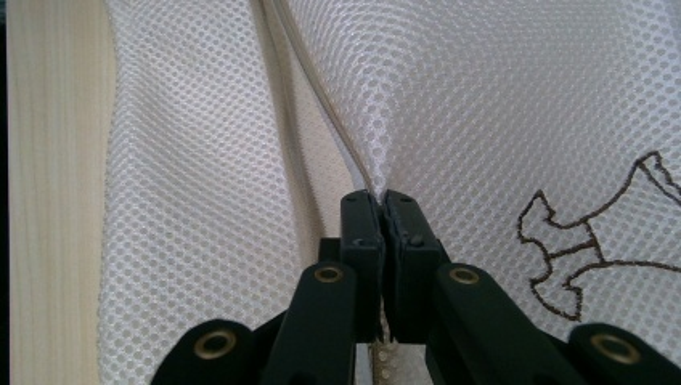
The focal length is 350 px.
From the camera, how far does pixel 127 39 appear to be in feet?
0.584

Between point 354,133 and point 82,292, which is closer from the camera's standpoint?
point 354,133

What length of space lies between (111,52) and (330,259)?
0.593 feet

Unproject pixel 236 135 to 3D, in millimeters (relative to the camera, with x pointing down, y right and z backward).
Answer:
(-26, -48, -162)

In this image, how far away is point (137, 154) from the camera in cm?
15.3

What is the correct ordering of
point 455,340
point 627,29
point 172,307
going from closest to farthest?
point 455,340, point 172,307, point 627,29

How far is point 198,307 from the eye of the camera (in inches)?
4.68

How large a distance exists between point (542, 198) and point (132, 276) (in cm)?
15.6

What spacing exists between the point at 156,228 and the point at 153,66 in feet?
0.295

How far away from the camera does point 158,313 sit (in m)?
0.113

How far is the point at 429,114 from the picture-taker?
13.8 cm

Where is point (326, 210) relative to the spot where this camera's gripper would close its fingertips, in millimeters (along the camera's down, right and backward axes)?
(1, -14, -34)

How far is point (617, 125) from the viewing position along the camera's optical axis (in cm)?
14.8

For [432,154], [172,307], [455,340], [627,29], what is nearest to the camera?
[455,340]

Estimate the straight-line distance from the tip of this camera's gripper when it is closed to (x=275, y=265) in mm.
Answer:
43

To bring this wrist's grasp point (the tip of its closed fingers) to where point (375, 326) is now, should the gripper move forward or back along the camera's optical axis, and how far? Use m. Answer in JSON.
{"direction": "back", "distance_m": 0.034}

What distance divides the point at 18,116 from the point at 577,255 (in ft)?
0.862

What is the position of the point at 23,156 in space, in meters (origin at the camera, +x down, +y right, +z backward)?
(-0.018, -0.155, -0.170)

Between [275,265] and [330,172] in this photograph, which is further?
[330,172]

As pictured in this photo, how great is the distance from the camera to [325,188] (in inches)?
5.91

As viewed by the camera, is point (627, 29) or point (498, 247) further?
point (627, 29)

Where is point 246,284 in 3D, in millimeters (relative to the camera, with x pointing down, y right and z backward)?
(33, -34, -126)

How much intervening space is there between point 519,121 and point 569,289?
73mm

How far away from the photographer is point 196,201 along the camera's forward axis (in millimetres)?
145

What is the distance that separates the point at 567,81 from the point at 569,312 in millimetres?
106

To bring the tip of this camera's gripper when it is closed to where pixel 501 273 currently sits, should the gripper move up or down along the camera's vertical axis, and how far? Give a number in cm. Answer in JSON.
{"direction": "down", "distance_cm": 2.3}

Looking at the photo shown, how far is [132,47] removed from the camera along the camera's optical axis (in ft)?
0.580
